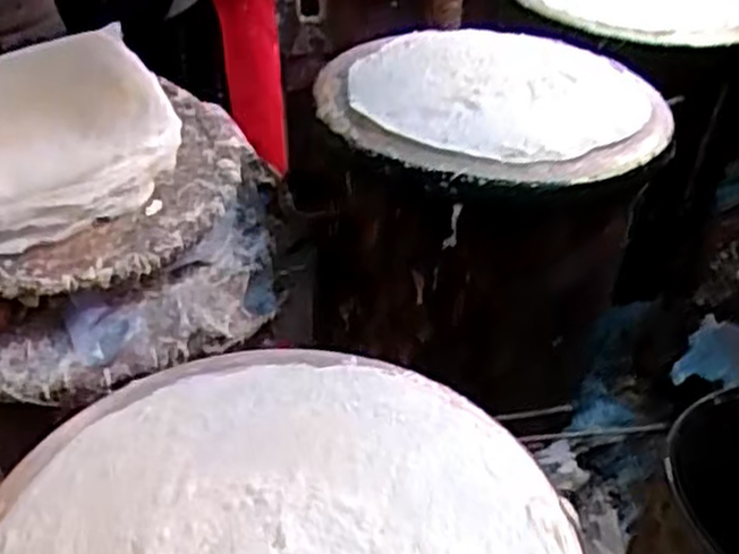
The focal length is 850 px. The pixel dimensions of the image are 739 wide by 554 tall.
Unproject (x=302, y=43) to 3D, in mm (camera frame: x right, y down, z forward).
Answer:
(-177, -606, 2230)

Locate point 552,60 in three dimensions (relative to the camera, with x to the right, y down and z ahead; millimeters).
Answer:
(218, -259, 1059)

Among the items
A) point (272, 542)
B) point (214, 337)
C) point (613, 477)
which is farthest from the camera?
point (613, 477)

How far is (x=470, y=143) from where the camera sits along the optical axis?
2.832 feet

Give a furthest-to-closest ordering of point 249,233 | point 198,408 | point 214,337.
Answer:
point 249,233 > point 214,337 > point 198,408

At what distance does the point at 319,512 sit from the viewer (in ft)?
1.682

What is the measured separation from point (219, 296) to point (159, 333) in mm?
75

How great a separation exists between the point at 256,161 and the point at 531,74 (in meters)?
0.337

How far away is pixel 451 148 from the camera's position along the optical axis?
0.836m

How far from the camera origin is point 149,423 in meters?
0.584

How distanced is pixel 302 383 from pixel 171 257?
28.8 cm

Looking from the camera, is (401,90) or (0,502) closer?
(0,502)

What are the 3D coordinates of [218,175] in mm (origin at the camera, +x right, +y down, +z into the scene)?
(-168, -113, 935)

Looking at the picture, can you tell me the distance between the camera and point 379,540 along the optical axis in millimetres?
500

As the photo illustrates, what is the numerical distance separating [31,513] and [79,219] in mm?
372

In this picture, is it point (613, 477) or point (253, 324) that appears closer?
point (253, 324)

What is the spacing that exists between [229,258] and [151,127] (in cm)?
17.5

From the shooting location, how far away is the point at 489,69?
995 millimetres

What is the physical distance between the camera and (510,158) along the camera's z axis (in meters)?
0.842

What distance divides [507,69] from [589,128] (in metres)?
0.163

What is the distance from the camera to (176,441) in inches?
22.35

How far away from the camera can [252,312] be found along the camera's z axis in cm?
86.7

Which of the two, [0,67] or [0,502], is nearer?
[0,502]
